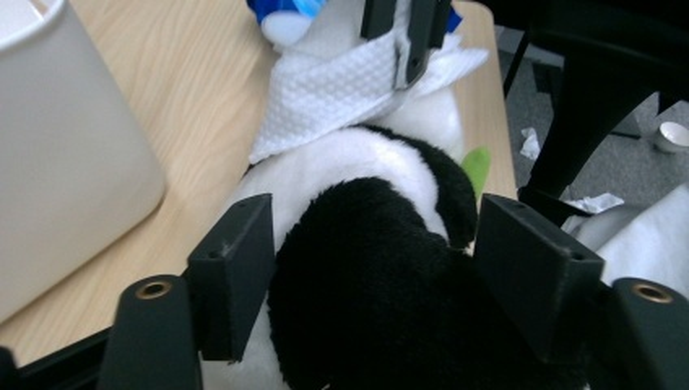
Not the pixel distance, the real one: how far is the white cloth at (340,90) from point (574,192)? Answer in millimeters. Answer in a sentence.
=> The estimated distance from point (574,192) to the white cloth at (340,90) is 1172mm.
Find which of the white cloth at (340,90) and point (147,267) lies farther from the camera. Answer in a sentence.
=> Of the pair the white cloth at (340,90) and point (147,267), the one farther out is point (147,267).
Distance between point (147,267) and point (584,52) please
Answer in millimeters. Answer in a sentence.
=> The distance separating point (147,267) and point (584,52) is roughly 437mm.
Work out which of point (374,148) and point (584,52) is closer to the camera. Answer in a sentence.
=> When point (374,148) and point (584,52) are compared by distance to the camera, the closer is point (374,148).
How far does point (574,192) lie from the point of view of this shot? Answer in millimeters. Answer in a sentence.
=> The camera is separated from point (574,192) by 1072mm.
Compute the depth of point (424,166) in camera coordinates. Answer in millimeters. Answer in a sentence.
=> The distance between the camera and point (424,166) comes out to 134mm.
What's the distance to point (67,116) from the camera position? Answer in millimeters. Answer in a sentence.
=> The z-distance from the camera to point (67,116) is 161mm.
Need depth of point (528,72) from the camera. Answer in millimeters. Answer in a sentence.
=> Along the camera's viewing axis, point (528,72) is 1360mm out.
